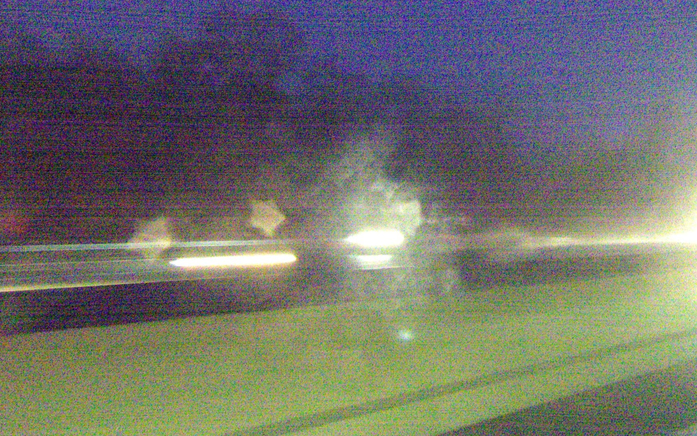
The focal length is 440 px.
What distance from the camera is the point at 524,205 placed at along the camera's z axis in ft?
183

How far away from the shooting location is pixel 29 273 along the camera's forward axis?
14.9 meters

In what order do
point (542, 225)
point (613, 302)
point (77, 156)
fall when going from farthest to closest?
point (542, 225) > point (77, 156) > point (613, 302)

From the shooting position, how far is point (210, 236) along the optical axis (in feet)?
103

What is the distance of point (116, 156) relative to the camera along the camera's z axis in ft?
116

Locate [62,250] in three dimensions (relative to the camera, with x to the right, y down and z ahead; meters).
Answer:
(-15.45, 1.68, 24.89)

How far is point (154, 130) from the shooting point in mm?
35727

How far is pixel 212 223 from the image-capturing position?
107ft

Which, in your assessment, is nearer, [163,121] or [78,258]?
[78,258]

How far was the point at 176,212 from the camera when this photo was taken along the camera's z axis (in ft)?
107

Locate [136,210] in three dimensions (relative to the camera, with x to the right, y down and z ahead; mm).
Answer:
(-14680, -526, 31474)

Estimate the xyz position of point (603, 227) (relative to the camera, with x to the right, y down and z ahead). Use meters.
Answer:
(32.22, 1.11, 53.84)

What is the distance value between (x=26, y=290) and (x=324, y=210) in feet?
110

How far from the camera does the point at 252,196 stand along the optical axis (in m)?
36.7

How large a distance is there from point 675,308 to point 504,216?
4442 cm

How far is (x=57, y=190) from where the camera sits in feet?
103

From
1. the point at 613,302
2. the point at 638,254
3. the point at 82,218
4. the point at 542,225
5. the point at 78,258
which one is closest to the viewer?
the point at 613,302

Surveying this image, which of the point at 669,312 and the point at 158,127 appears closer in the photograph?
the point at 669,312

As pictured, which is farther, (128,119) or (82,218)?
(128,119)

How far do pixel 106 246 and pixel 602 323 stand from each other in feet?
89.1

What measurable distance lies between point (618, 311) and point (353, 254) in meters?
9.24

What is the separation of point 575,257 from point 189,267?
1370 centimetres

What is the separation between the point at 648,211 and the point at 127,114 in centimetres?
6841
